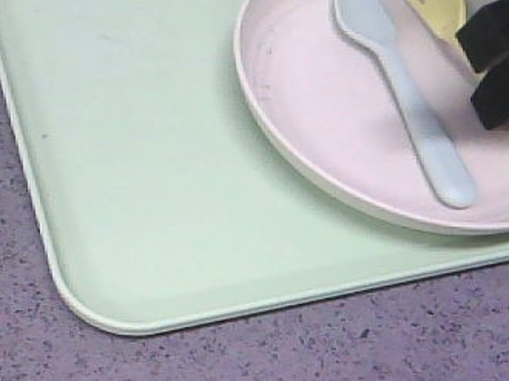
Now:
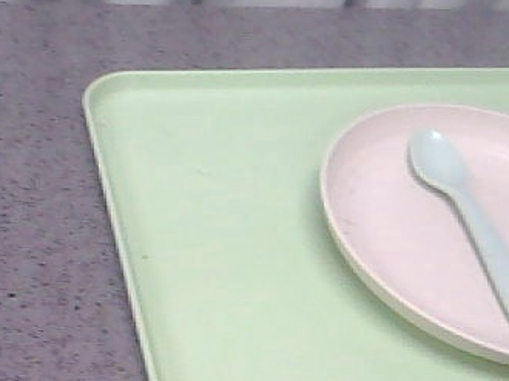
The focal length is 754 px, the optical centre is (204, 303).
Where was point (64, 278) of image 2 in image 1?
out of view
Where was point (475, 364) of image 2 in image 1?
[393, 232]
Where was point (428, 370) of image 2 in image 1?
[344, 242]
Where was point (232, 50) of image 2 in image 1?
out of view
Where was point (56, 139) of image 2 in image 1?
out of view
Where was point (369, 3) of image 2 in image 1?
out of view
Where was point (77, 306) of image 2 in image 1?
out of view
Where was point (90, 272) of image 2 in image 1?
out of view
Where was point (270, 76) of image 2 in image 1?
out of view
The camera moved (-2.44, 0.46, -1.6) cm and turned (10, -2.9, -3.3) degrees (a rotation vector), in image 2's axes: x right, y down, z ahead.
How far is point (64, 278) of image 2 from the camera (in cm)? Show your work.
In image 1: out of view, so can't triangulate
Depth by eye: about 37.4 cm
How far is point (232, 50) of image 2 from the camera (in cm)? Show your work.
In image 1: out of view, so can't triangulate
Depth by eye: about 54.0 cm
